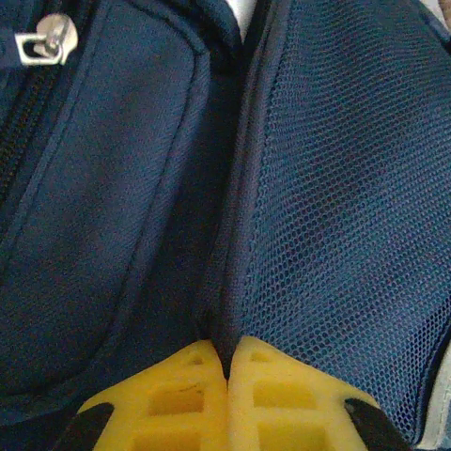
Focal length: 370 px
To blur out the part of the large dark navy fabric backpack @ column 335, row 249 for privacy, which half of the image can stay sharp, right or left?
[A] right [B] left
[B] left
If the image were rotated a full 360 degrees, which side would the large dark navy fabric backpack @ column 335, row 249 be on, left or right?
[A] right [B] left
[A] right
